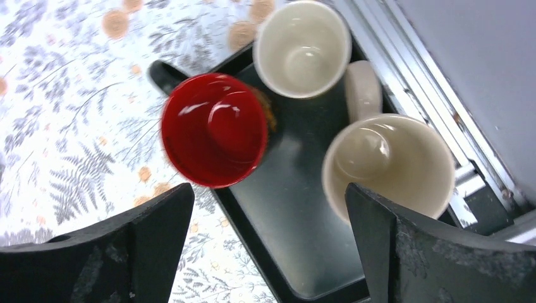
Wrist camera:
If you push the handle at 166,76 sideways from its right side, as seen from the camera, does it move toward the gripper or away from the gripper? -> Away from the gripper.
If this photo were printed on thin paper, held up to a light and viewed from the back, on which side would the cream mug at 389,154 be: left or right? -> Left.
In the camera image, is it false that the handle isn't on the cream mug at 389,154's right? -> No.
